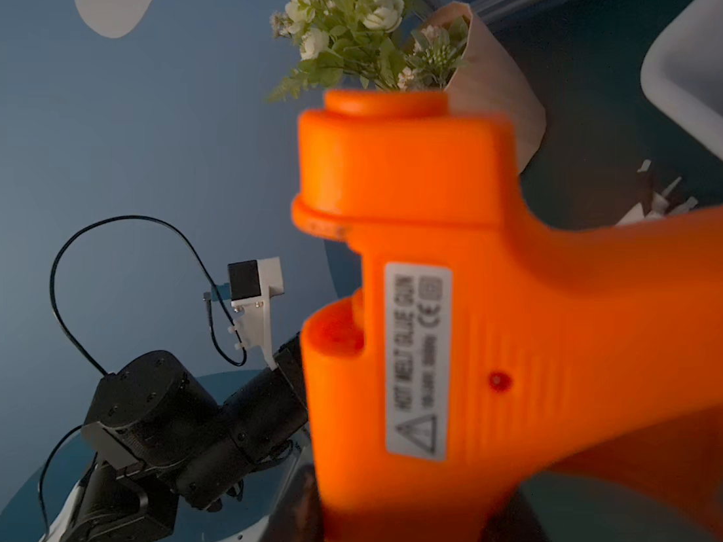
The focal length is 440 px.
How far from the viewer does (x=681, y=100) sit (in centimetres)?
31.2

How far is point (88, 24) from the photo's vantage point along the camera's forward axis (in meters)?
0.612

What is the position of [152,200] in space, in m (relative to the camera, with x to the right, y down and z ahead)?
(-0.315, -0.102, 0.683)

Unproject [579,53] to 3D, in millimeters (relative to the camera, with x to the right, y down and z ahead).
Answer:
(312, -289, 594)

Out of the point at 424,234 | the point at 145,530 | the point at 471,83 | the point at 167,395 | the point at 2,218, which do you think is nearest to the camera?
the point at 424,234

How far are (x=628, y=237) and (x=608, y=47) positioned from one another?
63.4 cm

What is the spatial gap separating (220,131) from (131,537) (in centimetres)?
68.7

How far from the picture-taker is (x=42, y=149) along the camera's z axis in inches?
24.41

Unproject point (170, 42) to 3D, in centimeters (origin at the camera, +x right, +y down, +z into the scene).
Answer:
(-28.1, -31.8, 65.5)

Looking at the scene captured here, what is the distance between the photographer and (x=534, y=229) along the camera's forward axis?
0.059 meters

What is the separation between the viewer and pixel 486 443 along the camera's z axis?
0.214 ft

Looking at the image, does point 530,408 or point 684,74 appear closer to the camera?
point 530,408

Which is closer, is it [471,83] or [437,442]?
[437,442]

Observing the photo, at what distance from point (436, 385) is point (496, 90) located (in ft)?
1.715

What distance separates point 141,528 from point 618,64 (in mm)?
641

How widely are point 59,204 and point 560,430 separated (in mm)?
739

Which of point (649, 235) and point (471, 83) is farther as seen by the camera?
point (471, 83)

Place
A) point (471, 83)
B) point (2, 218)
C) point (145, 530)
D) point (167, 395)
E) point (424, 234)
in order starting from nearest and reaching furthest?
1. point (424, 234)
2. point (145, 530)
3. point (167, 395)
4. point (471, 83)
5. point (2, 218)

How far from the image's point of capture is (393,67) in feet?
1.784

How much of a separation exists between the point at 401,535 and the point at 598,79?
0.626m

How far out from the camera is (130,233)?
680mm

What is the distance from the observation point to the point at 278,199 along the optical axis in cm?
76.2

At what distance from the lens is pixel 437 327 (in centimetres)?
6.1
